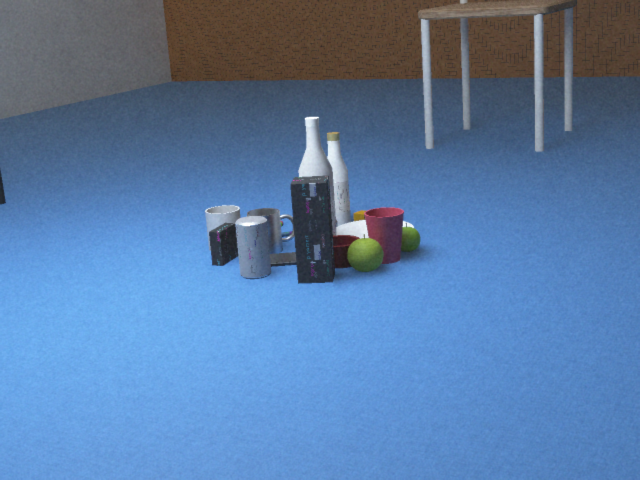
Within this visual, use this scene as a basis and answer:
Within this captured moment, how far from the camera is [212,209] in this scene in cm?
229.0

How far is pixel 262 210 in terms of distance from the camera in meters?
2.245

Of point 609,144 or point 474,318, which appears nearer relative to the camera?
point 474,318

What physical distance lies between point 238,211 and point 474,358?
0.861 m

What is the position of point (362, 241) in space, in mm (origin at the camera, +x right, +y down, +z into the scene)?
(88, 3, 2011)

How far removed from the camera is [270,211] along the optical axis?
88.28 inches

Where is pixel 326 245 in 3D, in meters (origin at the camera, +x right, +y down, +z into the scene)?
(0.013, 0.011, 1.959)

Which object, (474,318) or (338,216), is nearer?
(474,318)

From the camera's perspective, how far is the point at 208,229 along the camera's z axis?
7.397ft

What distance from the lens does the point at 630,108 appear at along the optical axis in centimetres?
385.4

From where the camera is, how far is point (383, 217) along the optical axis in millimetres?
2037

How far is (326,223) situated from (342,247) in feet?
0.410

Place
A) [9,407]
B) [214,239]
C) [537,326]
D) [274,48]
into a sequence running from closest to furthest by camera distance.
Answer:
[9,407]
[537,326]
[214,239]
[274,48]

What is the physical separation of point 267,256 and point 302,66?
3.753m

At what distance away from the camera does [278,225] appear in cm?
220.1

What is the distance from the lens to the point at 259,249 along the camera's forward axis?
2019 millimetres

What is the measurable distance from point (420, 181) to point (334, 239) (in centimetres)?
76.3

